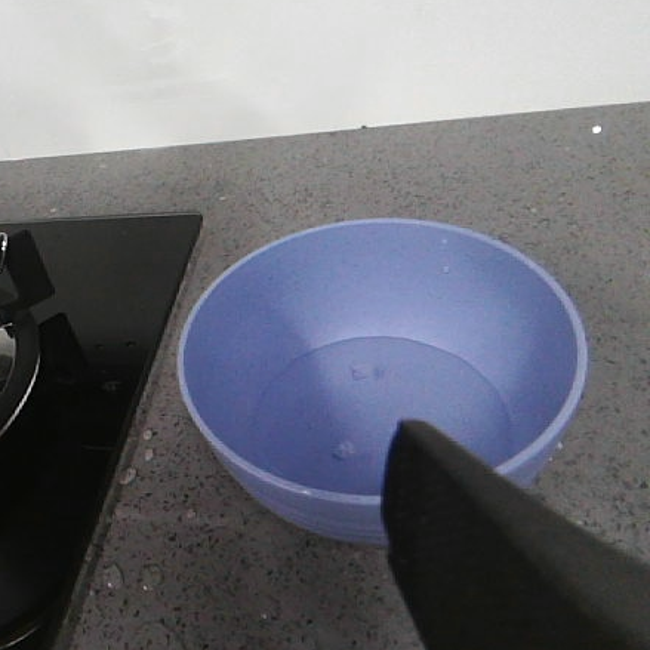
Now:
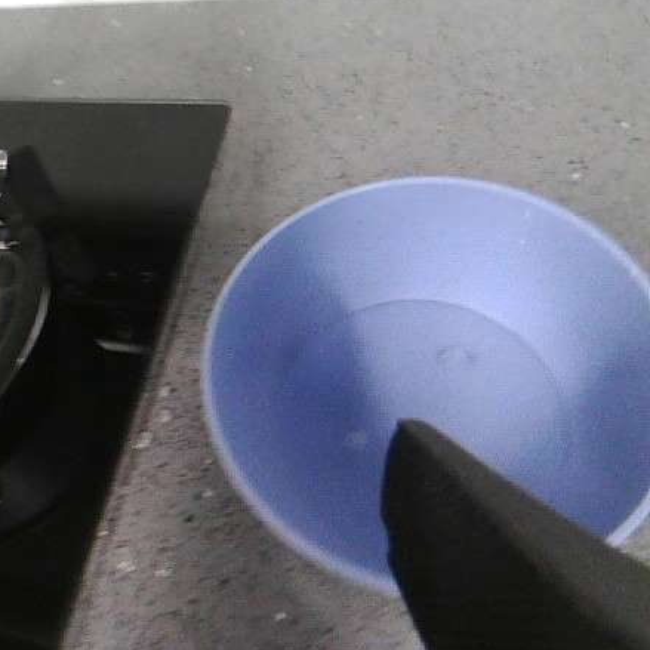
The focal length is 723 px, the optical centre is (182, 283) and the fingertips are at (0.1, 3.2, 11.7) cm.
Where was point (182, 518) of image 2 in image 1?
[166, 538]
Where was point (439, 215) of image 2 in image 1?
[375, 253]
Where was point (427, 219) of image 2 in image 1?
[366, 258]
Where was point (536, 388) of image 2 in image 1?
[478, 397]
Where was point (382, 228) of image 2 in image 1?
[329, 269]
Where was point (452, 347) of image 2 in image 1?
[403, 372]
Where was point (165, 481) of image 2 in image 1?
[148, 508]
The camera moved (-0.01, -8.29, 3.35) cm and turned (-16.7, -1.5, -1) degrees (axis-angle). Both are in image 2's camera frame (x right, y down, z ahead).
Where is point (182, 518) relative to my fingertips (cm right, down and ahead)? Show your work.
Match in image 1: (166, 538)
Lens distortion: small
Corrected for the turn = (166, 538) rotated by (16.7, 1.5, 1) degrees = (183, 317)
Disparity in y = 317 - 518 = -201 px
Pixels from centre = 317 - 283 = 34 px
Depth = (focal length · move down - pixels from centre · move ahead) / disparity = (723 · (-8.29) - 34 · 3.35) / (-201) = (-5993.67 - 113.9) / (-201) = -6107.57 / (-201) = 30.4 cm
Right of the camera = (x - centre x) · depth / focal length = (182 - 182) · 30.4 / 723 = 0.0 cm
Down from the camera = (y - centre y) · depth / focal length = (518 - 283) · 30.4 / 723 = 9.9 cm
Offset = (right, down, depth) - fingertips = (0.0, 9.9, 30.4) - (0.1, 3.2, 11.7) = (-0.1, 6.7, 18.7) cm
Between the fingers? no
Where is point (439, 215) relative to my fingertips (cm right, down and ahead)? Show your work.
Match in image 1: (375, 253)
Lens distortion: small
Corrected for the turn = (375, 253) rotated by (16.7, 1.5, 1) degrees = (410, 36)
Disparity in y = 36 - 215 = -179 px
Pixels from centre = 36 - 283 = -247 px
Depth = (focal length · move down - pixels from centre · move ahead) / disparity = (723 · (-8.29) - (-247) · 3.35) / (-179) = (-5993.67 - (-827.45)) / (-179) = -5166.22 / (-179) = 28.9 cm
Right of the camera = (x - centre x) · depth / focal length = (439 - 182) · 28.9 / 723 = 10.3 cm
Down from the camera = (y - centre y) · depth / focal length = (215 - 283) · 28.9 / 723 = -2.7 cm
Offset = (right, down, depth) - fingertips = (10.3, -2.7, 28.9) - (0.1, 3.2, 11.7) = (10.2, -5.9, 17.2) cm
Between the fingers? no
